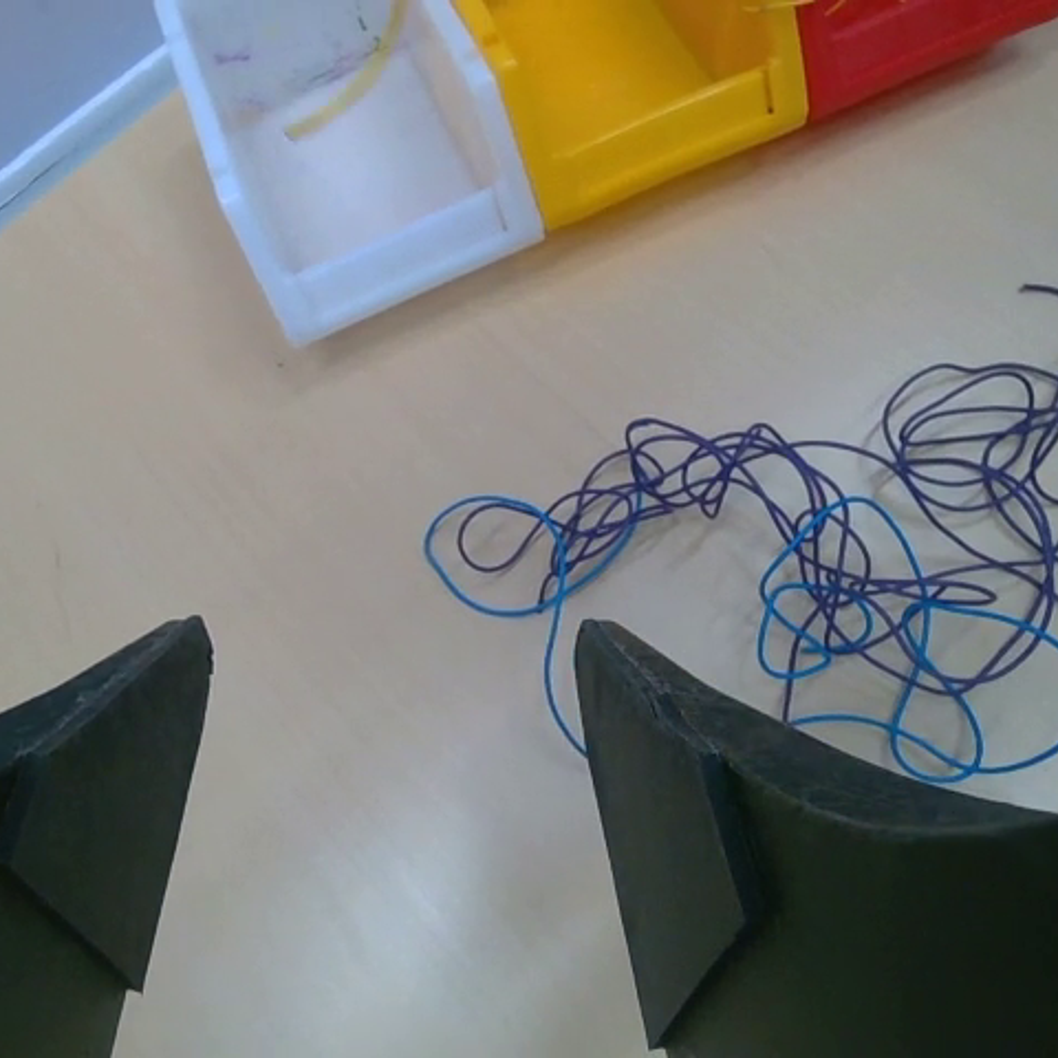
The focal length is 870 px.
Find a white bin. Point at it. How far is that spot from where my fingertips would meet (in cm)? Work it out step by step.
Where the fingertips would meet: pixel (389, 635), depth ≈ 14.9 cm
White bin: pixel (355, 214), depth ≈ 42.5 cm
Forward = object depth − fingertip depth = 42.5 − 14.9 = 27.6 cm
Right of the fingertips ≈ -2.7 cm
Down from the fingertips ≈ -17.8 cm
Distance = √(forward² + right² + down²) = √(27.6² + (-2.7)² + (-17.8)²) = 33.0 cm
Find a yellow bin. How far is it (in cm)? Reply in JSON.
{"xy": [629, 93], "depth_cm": 41.5}
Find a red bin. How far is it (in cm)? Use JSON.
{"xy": [865, 45], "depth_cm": 35.0}
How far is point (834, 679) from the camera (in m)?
0.31
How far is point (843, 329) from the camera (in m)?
0.36
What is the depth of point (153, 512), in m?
0.40
